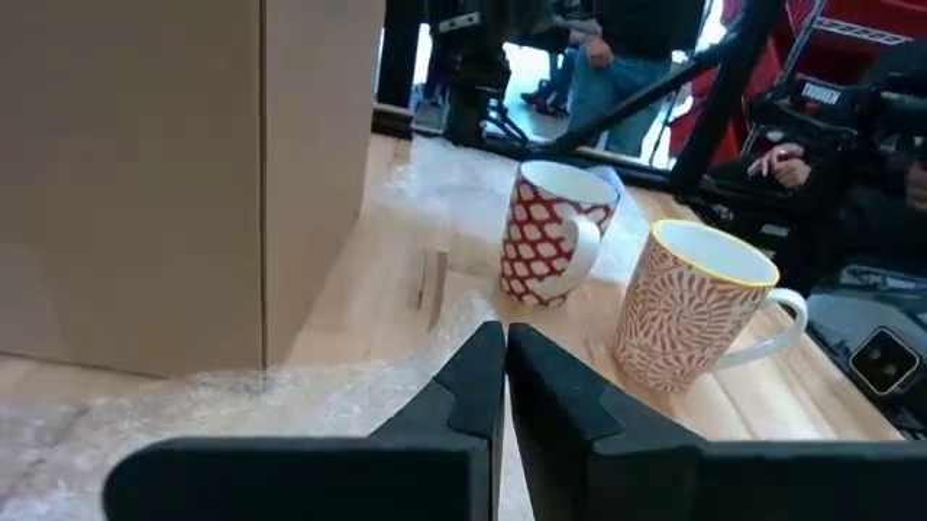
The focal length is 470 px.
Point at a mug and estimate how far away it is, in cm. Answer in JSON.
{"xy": [703, 280], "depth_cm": 28.5}
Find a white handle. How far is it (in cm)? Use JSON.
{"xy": [581, 230], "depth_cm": 33.2}
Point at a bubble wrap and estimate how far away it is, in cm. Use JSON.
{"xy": [297, 400], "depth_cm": 25.7}
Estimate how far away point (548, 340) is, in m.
0.094
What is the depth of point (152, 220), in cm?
19.4
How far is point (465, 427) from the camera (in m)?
0.060
